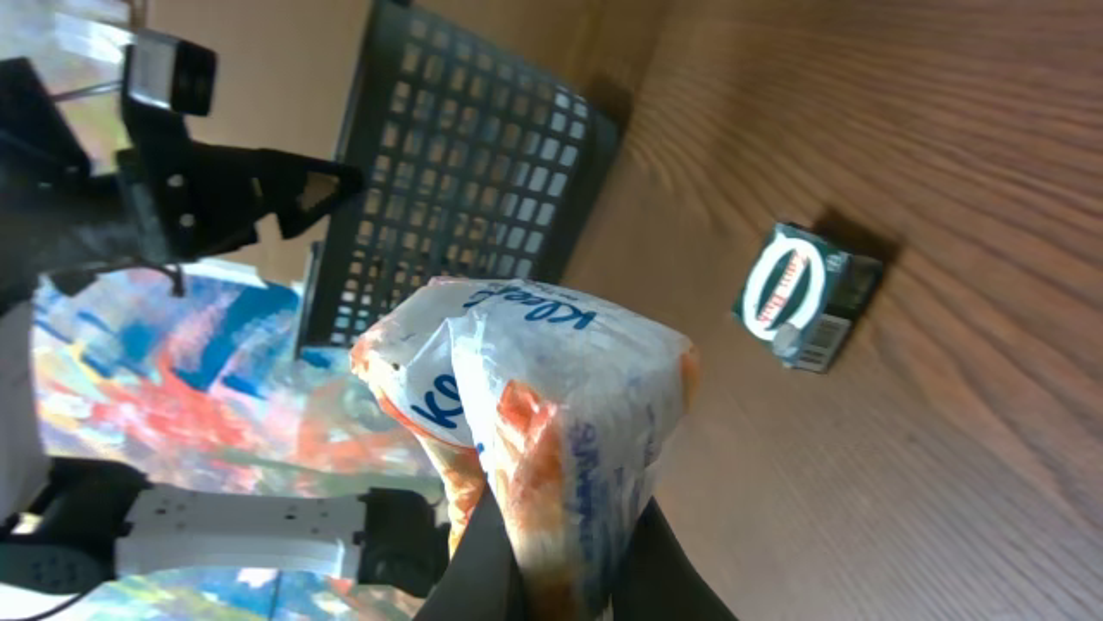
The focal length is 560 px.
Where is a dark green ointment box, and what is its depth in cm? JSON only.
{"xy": [814, 282], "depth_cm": 27.8}
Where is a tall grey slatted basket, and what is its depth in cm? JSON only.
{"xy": [479, 145], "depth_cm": 57.8}
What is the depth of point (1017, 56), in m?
0.23
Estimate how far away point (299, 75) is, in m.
0.78
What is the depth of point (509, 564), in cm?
6.3
